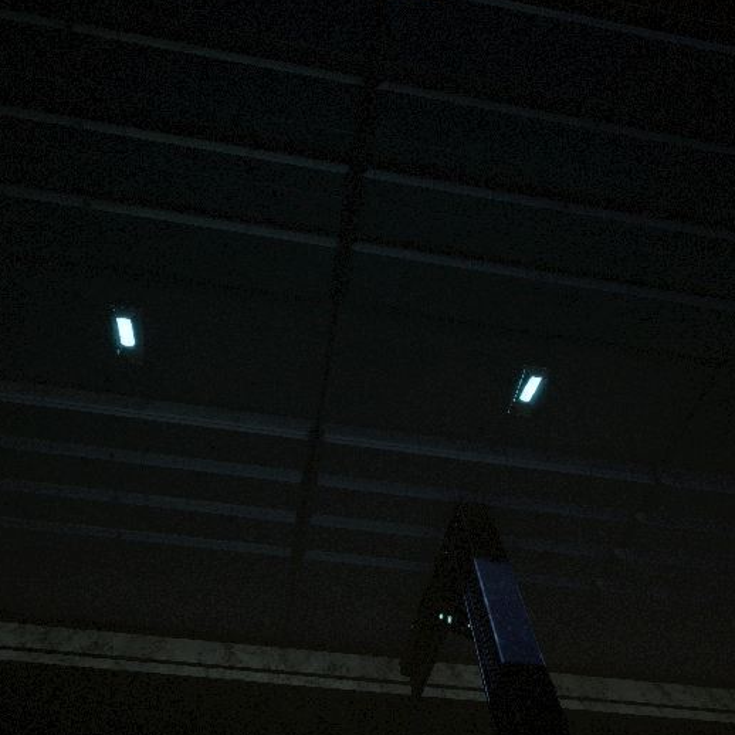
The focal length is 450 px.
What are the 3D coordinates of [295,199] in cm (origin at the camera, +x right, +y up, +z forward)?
(-90, 211, 555)

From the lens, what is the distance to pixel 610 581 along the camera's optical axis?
368 inches

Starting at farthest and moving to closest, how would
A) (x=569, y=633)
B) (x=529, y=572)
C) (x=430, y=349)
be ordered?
(x=569, y=633) → (x=529, y=572) → (x=430, y=349)

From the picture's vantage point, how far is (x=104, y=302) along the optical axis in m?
6.36

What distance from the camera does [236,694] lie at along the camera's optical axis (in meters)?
9.35

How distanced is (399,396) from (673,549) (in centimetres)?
624

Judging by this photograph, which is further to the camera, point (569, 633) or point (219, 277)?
point (569, 633)

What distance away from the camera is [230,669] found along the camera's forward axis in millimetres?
9722

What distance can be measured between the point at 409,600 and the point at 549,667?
4.15 meters

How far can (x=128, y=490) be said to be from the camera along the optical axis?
7831 mm

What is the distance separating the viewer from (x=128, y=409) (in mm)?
7110

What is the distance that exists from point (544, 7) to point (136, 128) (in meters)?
4.79

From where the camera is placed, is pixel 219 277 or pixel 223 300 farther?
pixel 223 300

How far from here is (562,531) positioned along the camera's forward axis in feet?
28.2

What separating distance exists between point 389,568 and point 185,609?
180 inches

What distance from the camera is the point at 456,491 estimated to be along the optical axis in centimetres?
826

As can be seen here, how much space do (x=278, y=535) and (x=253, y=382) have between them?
3.18m

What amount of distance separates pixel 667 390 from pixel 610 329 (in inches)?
69.7

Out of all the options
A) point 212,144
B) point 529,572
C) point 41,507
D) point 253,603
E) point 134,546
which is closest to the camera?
point 212,144

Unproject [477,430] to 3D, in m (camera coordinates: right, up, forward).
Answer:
(1.81, -1.03, 7.68)

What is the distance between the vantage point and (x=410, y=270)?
239 inches

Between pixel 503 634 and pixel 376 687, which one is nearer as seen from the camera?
pixel 503 634

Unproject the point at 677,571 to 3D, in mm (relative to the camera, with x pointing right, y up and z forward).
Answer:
(6010, -3932, 9244)
